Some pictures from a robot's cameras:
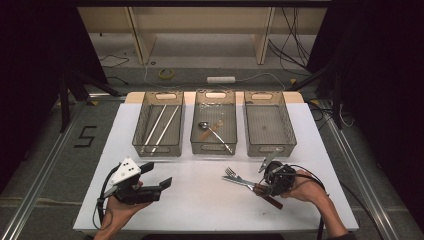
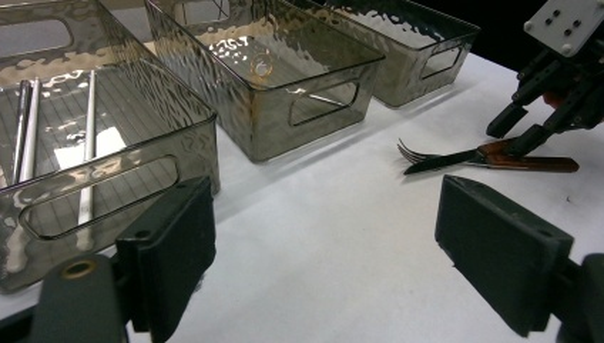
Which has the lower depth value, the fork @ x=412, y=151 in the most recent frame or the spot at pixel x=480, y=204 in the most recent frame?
spot at pixel x=480, y=204 in the most recent frame
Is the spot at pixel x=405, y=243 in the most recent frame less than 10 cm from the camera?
No.
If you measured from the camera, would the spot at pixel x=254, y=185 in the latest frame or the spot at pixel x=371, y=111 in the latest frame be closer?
spot at pixel x=254, y=185 in the latest frame
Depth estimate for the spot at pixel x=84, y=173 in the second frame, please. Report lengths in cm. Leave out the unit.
16.6
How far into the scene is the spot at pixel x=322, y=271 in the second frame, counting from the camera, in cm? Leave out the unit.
21.8
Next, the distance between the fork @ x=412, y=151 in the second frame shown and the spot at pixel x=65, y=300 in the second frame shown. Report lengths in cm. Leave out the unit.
31.3
